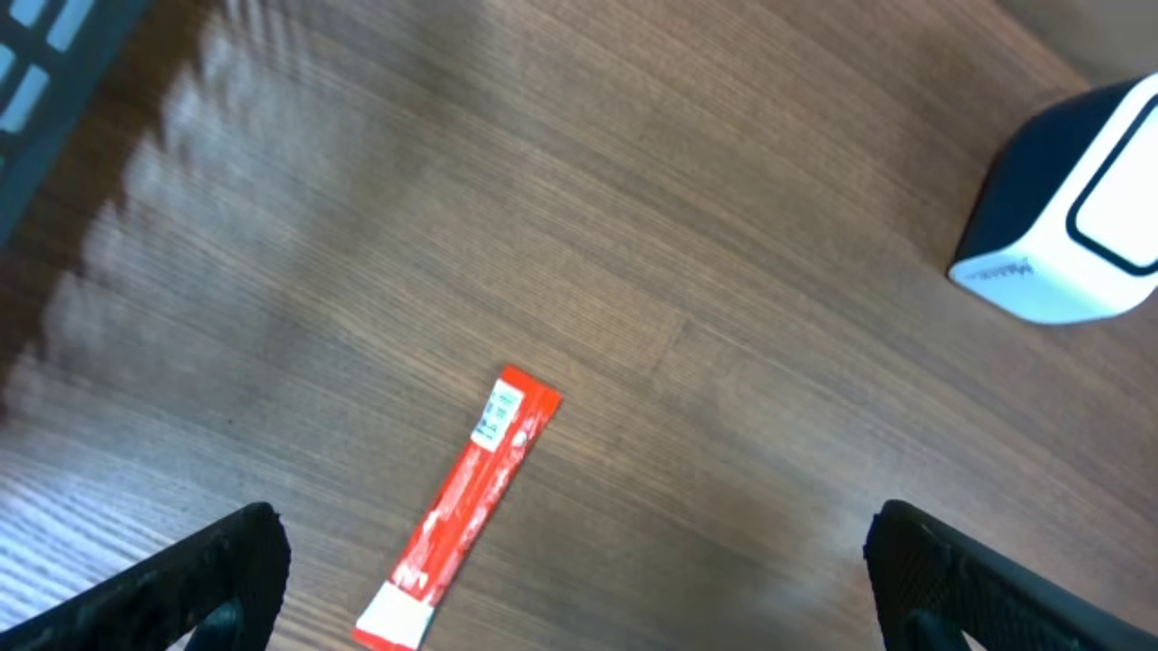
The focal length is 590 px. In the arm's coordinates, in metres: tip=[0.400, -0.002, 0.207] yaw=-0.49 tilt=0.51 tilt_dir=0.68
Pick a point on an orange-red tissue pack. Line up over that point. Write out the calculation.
Orange-red tissue pack: pixel (525, 400)
Where the gripper would land: (488, 395)
Offset right in the image ≈ 0.019 m
Offset up in the image ≈ -0.004 m
Image right, in the arm's axes = (cos(yaw), sin(yaw)) = (cos(-0.49), sin(-0.49)) = (0.882, -0.471)
Image up, in the arm's axes = (-sin(yaw), cos(yaw)) = (0.471, 0.882)
Move = offset right × image right + offset up × image up = 0.019 × (0.882, -0.471) + (-0.004) × (0.471, 0.882) = (0.015, -0.012) m
Target = tip + move = (0.400, -0.002) + (0.015, -0.012) = (0.415, -0.014) m
Distance to move = √(0.015² + (-0.012)²) = 0.019 m
Lined up before the move (within 0.02 m)? 0.019 < 0.02, so yes
